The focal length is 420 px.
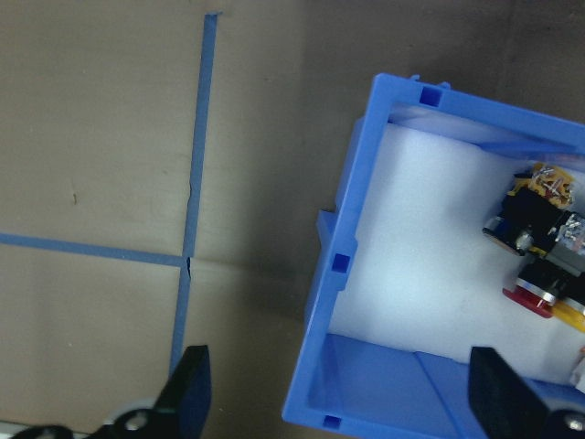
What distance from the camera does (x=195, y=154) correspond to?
35.5cm

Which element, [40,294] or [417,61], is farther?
[40,294]

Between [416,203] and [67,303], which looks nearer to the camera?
[416,203]

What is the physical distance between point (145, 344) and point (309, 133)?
0.242 metres

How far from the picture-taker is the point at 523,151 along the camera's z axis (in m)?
0.285

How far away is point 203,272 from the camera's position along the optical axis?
1.231 feet

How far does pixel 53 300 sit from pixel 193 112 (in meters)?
0.213

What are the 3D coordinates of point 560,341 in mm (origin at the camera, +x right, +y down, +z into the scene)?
(223, 103, 356)

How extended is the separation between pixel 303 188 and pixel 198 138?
9.7 centimetres

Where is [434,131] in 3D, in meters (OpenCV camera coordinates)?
(0.102, -0.066, 0.313)

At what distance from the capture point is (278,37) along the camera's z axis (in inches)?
13.24

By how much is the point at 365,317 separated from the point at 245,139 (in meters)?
0.180

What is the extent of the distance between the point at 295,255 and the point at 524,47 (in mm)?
250

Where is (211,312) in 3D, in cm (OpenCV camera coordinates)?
(-7.7, 8.4, 38.2)

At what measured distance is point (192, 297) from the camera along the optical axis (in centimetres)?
38.0

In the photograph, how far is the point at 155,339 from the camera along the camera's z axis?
389 mm

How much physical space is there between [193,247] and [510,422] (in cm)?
30.0

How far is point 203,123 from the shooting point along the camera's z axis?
350mm

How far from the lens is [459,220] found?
0.340 m

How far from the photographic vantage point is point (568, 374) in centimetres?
36.0

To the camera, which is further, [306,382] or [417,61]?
[417,61]

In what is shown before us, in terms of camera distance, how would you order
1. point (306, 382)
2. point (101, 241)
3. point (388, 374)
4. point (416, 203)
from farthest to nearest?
point (101, 241)
point (416, 203)
point (388, 374)
point (306, 382)

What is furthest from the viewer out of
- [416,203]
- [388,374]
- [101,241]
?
[101,241]
